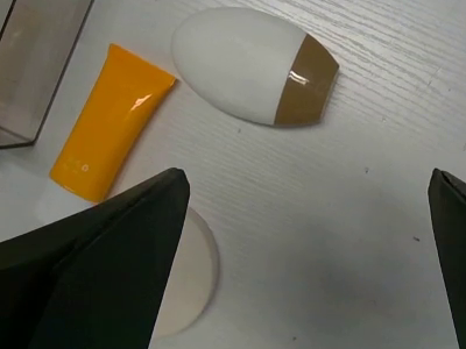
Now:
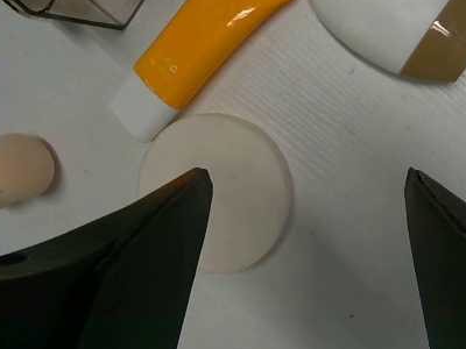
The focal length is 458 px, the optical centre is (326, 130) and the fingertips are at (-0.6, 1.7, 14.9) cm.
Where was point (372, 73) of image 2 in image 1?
[254, 128]
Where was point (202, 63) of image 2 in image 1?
[110, 156]
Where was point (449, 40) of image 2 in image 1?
[305, 86]
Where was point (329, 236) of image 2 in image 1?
[256, 277]
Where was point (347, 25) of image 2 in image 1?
[223, 94]
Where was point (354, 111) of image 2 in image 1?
[249, 163]
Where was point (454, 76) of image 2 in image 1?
[319, 114]
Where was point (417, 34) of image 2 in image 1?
[278, 89]
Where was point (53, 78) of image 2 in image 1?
out of view
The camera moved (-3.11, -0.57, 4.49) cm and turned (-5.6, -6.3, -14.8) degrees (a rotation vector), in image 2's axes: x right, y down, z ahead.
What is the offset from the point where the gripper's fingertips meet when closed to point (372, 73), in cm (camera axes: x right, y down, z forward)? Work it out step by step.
Same point in image 1: (254, 128)
Lens distortion: small
Corrected for the turn = (254, 128) rotated by (5.6, 6.3, 14.8) degrees = (313, 72)
Disparity in x = 313 − 372 = -59 px
Pixels from centre = 313 − 326 = -13 px
Depth = (focal length × move right − pixels from centre × move ahead) ÷ disparity = (458 × (-3.11) − (-13) × 4.49) ÷ (-59) = (-1424.38 − (-58.37)) ÷ (-59) = -1366.01 ÷ (-59) = 23.2 cm
Right of the camera = (x − centre x) × depth ÷ focal length = (372 − 326) × 23.2 ÷ 458 = 2.3 cm
Down from the camera = (y − centre y) × depth ÷ focal length = (73 − 130) × 23.2 ÷ 458 = -2.9 cm
Offset = (right, down, depth) − fingertips = (2.3, -2.9, 23.2) − (-0.6, 1.7, 14.9) = (2.9, -4.6, 8.3) cm
Between the fingers? no
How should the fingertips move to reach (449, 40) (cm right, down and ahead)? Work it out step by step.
Same point in image 1: (305, 86)
Lens distortion: small
Corrected for the turn = (305, 86) rotated by (5.6, 6.3, 14.8) degrees = (373, 43)
Disparity in x = 373 − 449 = -76 px
Pixels from centre = 373 − 326 = 47 px
Depth = (focal length × move right − pixels from centre × move ahead) ÷ disparity = (458 × (-3.11) − 47 × 4.49) ÷ (-76) = (-1424.38 − 211.03) ÷ (-76) = -1635.41 ÷ (-76) = 21.5 cm
Right of the camera = (x − centre x) × depth ÷ focal length = (449 − 326) × 21.5 ÷ 458 = 5.8 cm
Down from the camera = (y − centre y) × depth ÷ focal length = (40 − 130) × 21.5 ÷ 458 = -4.2 cm
Offset = (right, down, depth) − fingertips = (5.8, -4.2, 21.5) − (-0.6, 1.7, 14.9) = (6.4, -5.9, 6.6) cm
Between the fingers? no
